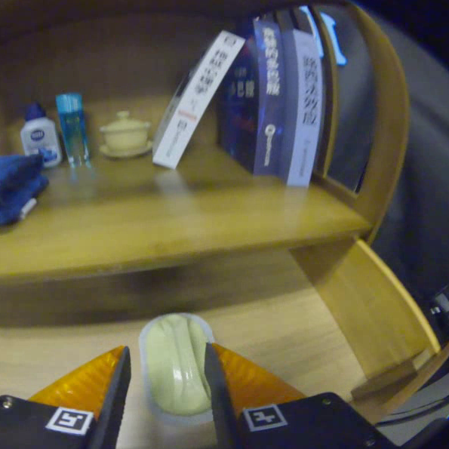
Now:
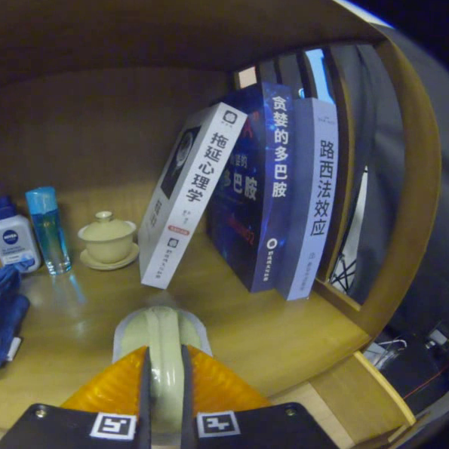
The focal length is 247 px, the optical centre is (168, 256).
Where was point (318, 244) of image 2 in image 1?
[311, 134]
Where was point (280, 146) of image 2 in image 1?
[270, 59]
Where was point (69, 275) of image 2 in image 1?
[87, 165]
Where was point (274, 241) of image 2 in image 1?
[271, 128]
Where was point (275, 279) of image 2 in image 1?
[275, 165]
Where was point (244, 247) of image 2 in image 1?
[246, 138]
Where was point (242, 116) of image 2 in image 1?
[240, 40]
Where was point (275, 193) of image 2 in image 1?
[269, 91]
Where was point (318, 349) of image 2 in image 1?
[314, 216]
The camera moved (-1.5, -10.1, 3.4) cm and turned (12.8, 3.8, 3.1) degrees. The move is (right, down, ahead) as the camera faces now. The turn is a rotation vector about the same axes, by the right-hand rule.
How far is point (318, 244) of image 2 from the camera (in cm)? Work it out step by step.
Match in image 1: (311, 134)
Lens distortion: too large to triangulate
Depth ≈ 22.2 cm
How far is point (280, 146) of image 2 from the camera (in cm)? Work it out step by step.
Match in image 1: (270, 59)
Lens distortion: too large to triangulate
Depth ≈ 19.5 cm
